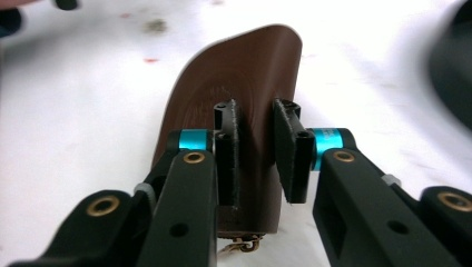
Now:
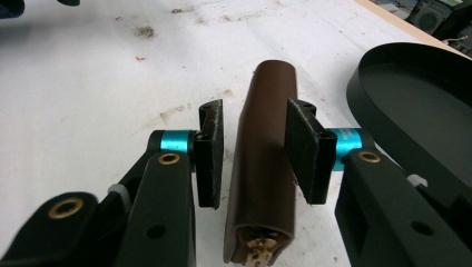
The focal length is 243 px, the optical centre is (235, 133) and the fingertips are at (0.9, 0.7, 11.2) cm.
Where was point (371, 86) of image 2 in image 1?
[466, 52]
